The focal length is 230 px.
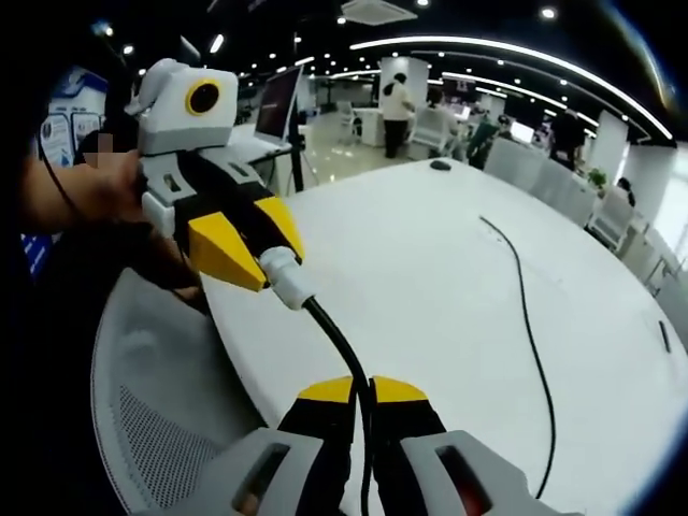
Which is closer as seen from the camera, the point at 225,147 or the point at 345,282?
the point at 225,147

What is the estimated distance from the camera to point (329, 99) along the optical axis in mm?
4535

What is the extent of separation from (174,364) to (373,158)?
12.249ft

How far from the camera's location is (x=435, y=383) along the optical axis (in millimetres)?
252

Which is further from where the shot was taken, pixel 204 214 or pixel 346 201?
pixel 346 201

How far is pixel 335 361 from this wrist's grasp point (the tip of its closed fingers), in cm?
16.6

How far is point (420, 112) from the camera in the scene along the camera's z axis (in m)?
2.333

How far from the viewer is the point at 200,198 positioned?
9.3 centimetres

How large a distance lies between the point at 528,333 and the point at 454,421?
210 millimetres

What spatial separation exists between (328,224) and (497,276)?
388 millimetres

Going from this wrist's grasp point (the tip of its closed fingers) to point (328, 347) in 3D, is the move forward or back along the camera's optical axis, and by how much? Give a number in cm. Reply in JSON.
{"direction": "forward", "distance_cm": 16.8}

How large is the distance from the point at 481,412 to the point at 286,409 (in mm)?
244

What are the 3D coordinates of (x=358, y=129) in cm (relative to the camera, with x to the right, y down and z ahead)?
(8.6, -265.1, 381.4)

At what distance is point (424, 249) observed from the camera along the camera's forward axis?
453 mm

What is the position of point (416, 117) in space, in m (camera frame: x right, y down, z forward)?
(0.815, -1.950, 2.425)

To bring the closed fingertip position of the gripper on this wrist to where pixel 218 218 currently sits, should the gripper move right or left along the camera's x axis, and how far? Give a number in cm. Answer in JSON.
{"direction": "left", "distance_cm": 6.8}

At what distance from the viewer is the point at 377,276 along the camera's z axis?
39.4 cm

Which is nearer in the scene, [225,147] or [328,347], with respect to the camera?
[225,147]

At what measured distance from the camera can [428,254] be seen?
442mm

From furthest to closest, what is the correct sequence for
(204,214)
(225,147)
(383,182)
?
(383,182) → (225,147) → (204,214)

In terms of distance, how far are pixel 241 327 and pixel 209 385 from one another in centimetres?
10.8

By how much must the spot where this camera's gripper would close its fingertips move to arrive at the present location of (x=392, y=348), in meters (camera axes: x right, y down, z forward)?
(0.049, 0.049, 0.167)

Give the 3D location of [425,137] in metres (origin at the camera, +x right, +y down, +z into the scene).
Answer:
(0.919, -1.683, 2.497)

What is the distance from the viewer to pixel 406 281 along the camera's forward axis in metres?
0.388

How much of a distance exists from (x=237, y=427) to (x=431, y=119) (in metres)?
3.140

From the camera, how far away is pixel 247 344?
289 mm

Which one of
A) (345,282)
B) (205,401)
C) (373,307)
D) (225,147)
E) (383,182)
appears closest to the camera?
(225,147)
